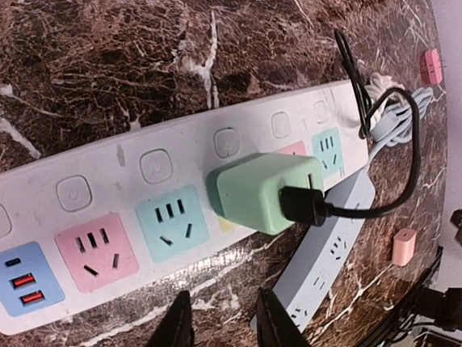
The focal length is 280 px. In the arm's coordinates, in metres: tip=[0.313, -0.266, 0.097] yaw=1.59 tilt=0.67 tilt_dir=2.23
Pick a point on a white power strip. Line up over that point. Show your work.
White power strip: at (129, 165)
Going straight down, the gripper lands at: (171, 254)
Error right in the picture: about -0.019 m
Error up in the picture: about 0.048 m
Picture right, in the arm's axes = (cos(yaw), sin(yaw)) = (cos(1.59), sin(1.59)) = (-0.019, 1.000)
Picture up, in the arm's axes = (-sin(yaw), cos(yaw)) = (-1.000, -0.019)
Move = error right * picture right + error up * picture up = -0.019 * (-0.019, 1.000) + 0.048 * (-1.000, -0.019) = (-0.048, -0.020) m
Goal = tip + move = (0.313, -0.266) + (-0.048, -0.020) = (0.265, -0.286) m
Length of the move = sqrt((-0.048)^2 + (-0.020)^2) = 0.052 m
Already lined up (within 0.02 m)? 0.052 >= 0.02, so no
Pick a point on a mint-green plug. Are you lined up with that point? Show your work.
Mint-green plug: at (262, 189)
Going straight down, the gripper lands at: (171, 254)
Error right in the picture: about 0.022 m
Error up in the picture: about 0.040 m
Picture right, in the arm's axes = (cos(yaw), sin(yaw)) = (cos(1.59), sin(1.59)) = (-0.019, 1.000)
Picture up, in the arm's axes = (-sin(yaw), cos(yaw)) = (-1.000, -0.019)
Move = error right * picture right + error up * picture up = 0.022 * (-0.019, 1.000) + 0.040 * (-1.000, -0.019) = (-0.040, 0.021) m
Goal = tip + move = (0.313, -0.266) + (-0.040, 0.021) = (0.273, -0.245) m
Length of the move = sqrt((-0.040)^2 + 0.021^2) = 0.045 m
Lined up (within 0.02 m)? 0.045 >= 0.02, so no
